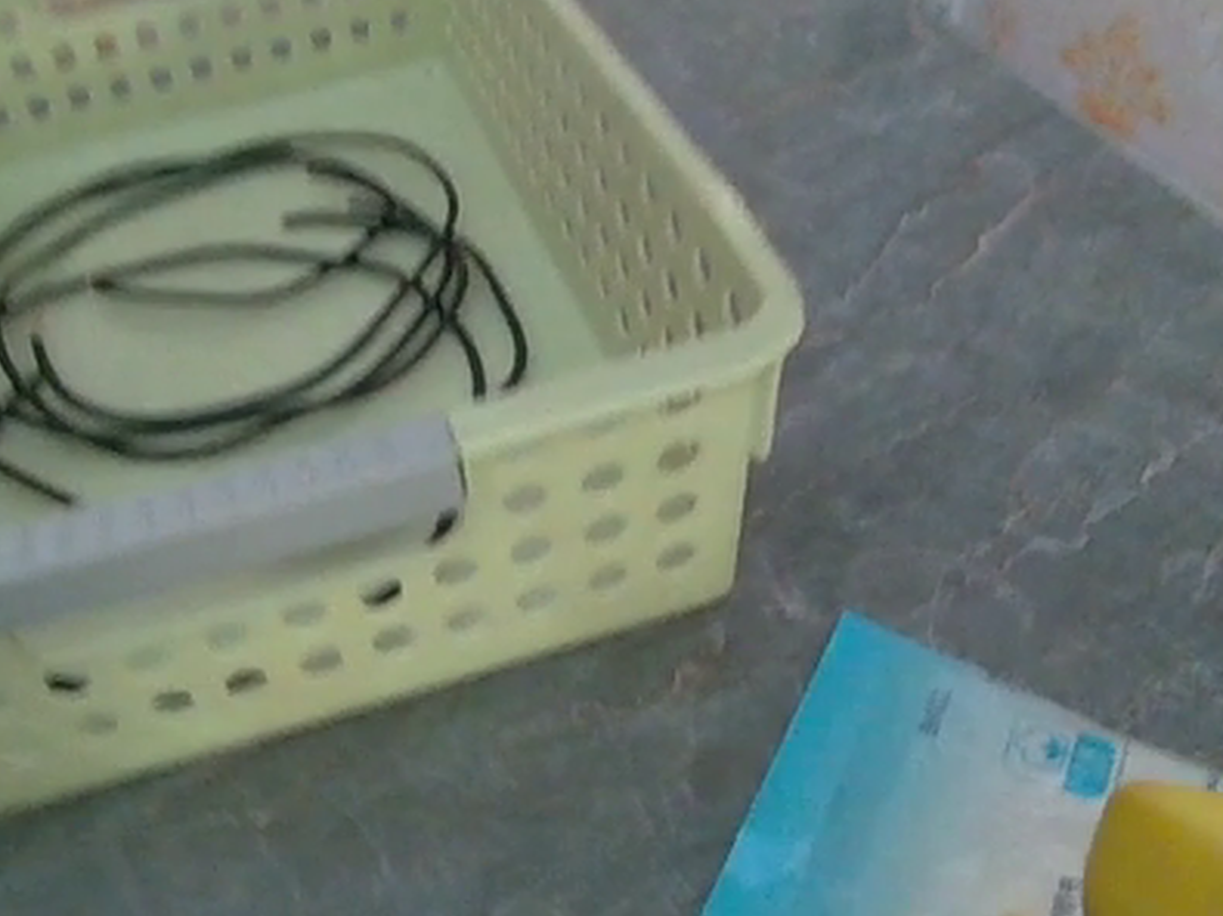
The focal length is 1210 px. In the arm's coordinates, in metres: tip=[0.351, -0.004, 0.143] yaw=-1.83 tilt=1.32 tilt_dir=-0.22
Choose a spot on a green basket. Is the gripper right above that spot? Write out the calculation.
Green basket: pixel (404, 614)
Going straight down, the gripper lands: below the picture
Offset right in the picture ~ -0.028 m
Offset up in the picture ~ 0.098 m
Picture right, in the arm's axes = (cos(yaw), sin(yaw)) = (cos(-1.83), sin(-1.83)) = (-0.256, -0.967)
Picture up, in the arm's axes = (-sin(yaw), cos(yaw)) = (0.967, -0.256)
Move = offset right * picture right + offset up * picture up = -0.028 * (-0.256, -0.967) + 0.098 * (0.967, -0.256) = (0.102, 0.002) m
New position = tip + move = (0.351, -0.004) + (0.102, 0.002) = (0.453, -0.002) m
Distance to move = sqrt(0.102**2 + 0.002**2) = 0.102 m
Lined up (within 0.02 m)? 0.102 >= 0.02, so no
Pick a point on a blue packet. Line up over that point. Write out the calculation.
Blue packet: pixel (930, 892)
Going straight down, the gripper lands: below the picture
Offset right in the picture ~ 0.058 m
Offset up in the picture ~ 0.051 m
Picture right, in the arm's axes = (cos(yaw), sin(yaw)) = (cos(-1.83), sin(-1.83)) = (-0.256, -0.967)
Picture up, in the arm's axes = (-sin(yaw), cos(yaw)) = (0.967, -0.256)
Move = offset right * picture right + offset up * picture up = 0.058 * (-0.256, -0.967) + 0.051 * (0.967, -0.256) = (0.034, -0.069) m
New position = tip + move = (0.351, -0.004) + (0.034, -0.069) = (0.385, -0.073) m
Distance to move = sqrt(0.034**2 + (-0.069)**2) = 0.077 m
Lined up before moving (within 0.02 m)? 0.077 >= 0.02, so no
